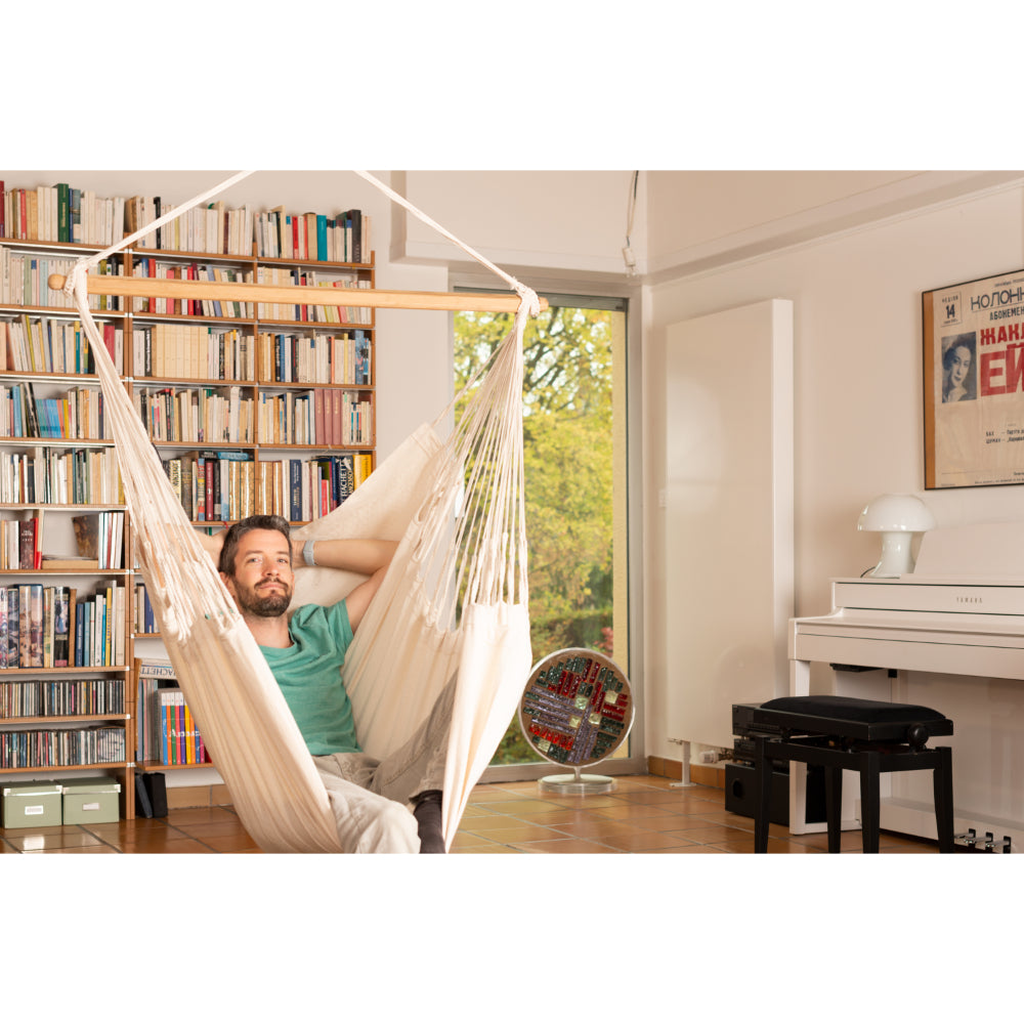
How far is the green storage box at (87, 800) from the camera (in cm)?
433.2
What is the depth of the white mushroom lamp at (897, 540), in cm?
394.1
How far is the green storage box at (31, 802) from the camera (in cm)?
423.8
